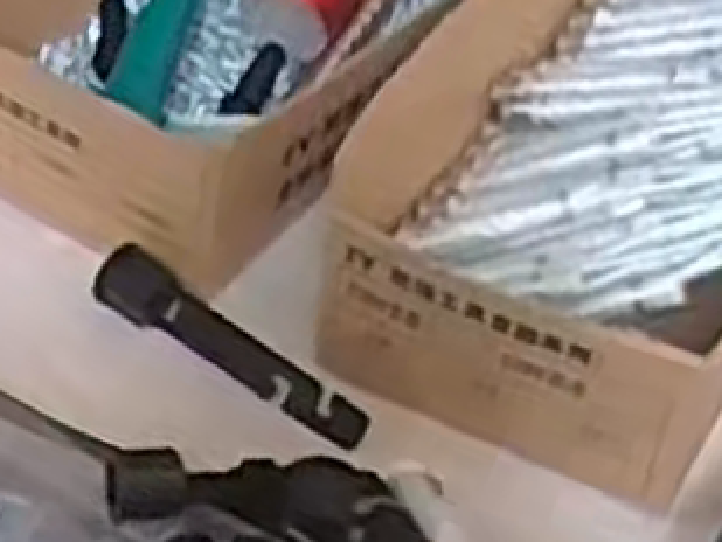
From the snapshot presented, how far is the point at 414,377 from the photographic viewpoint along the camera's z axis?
1.404 ft

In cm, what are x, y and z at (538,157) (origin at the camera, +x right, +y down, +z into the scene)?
(4.9, -3.2, 47.4)

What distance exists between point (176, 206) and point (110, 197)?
2.2cm

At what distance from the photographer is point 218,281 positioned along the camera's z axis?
1.515 feet

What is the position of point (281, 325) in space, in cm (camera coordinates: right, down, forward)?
(-2.2, 1.5, 46.4)

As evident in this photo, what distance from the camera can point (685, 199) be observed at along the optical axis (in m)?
0.441

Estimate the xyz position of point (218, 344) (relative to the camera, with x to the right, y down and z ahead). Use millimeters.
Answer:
(-39, 20, 446)

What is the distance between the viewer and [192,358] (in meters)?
0.443

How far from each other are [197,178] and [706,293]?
13.4cm

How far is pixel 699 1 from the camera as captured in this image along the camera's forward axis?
53.7 centimetres

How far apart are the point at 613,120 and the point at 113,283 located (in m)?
0.148

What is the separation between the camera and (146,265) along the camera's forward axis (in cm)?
45.0

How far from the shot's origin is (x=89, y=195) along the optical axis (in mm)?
456

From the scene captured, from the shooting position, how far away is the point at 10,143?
1.519ft

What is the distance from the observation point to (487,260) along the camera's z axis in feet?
1.433
